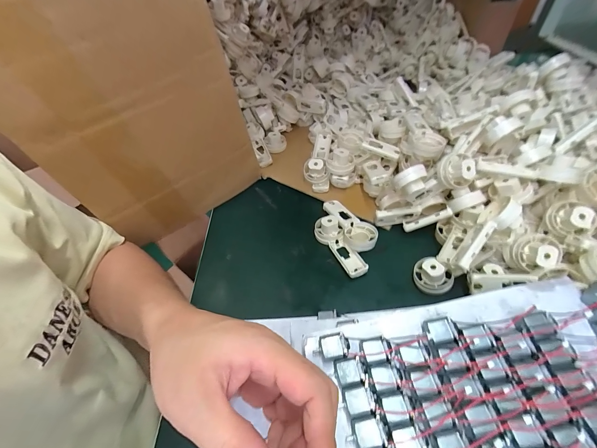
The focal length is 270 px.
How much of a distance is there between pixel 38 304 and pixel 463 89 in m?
0.592

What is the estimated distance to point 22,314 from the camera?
0.177 m

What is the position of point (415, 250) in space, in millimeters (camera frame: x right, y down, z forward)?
(145, 33, 334)

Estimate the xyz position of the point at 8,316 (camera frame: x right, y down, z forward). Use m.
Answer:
(-0.182, 0.058, 0.169)

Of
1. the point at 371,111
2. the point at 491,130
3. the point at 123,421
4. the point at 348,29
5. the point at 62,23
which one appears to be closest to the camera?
the point at 62,23

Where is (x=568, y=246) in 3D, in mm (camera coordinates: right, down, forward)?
(273, 22, 273)

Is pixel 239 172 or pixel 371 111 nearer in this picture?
pixel 239 172

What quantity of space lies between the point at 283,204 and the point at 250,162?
8.0 centimetres

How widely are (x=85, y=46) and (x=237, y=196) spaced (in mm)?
239

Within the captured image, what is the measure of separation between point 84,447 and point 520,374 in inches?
13.43

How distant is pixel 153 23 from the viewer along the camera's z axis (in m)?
0.237

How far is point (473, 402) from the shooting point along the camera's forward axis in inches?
7.38

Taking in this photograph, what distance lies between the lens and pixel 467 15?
62.3cm

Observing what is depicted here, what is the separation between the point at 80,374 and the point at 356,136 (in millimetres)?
415

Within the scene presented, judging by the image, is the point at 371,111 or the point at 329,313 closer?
the point at 329,313

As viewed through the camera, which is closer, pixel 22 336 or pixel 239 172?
pixel 22 336

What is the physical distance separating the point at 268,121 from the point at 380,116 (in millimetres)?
196

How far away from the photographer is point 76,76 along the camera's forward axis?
23.4 centimetres

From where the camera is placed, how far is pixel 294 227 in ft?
1.238

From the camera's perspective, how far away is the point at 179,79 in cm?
27.6

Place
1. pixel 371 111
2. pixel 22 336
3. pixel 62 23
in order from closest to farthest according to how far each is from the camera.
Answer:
pixel 22 336 < pixel 62 23 < pixel 371 111

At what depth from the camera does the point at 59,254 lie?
0.802 feet

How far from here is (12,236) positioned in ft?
0.600
